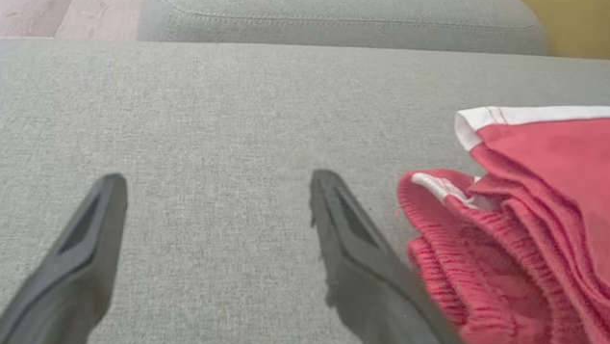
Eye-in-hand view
Q1. Please tell me the depth of the spot at column 99, row 82 as seen from the camera. Measure in cm.
A1. Seen from the camera, the spot at column 99, row 82 lies at a depth of 33.3 cm.

Q2. How far away does the spot at column 17, row 139 sit from the point where this was shot, in cm?
A2. The camera's distance to the spot at column 17, row 139 comes out to 26.7 cm.

Q3. For this image, determine the depth of the spot at column 93, row 101. Measure in cm.
A3. The depth of the spot at column 93, row 101 is 31.1 cm.

Q4. distance from camera to the spot at column 313, row 127, in cm?
A4. Relative to the camera, the spot at column 313, row 127 sits at a depth of 31.8 cm.

Q5. How long would a straight line from the spot at column 17, row 139 to the spot at column 250, row 119 be, in cm?
A5. In the real scene, the spot at column 17, row 139 and the spot at column 250, row 119 are separated by 15.1 cm, point to point.

